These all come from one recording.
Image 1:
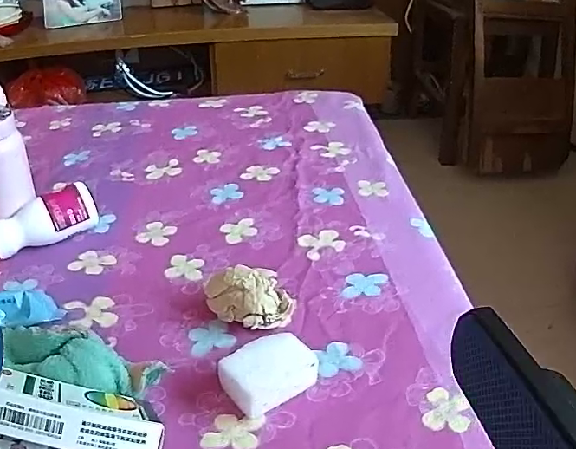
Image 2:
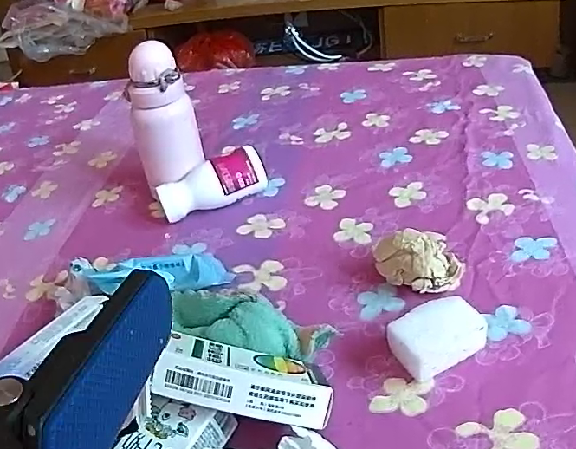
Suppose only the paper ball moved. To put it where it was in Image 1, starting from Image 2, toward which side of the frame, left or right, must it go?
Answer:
left
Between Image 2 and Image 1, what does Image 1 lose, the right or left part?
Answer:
left
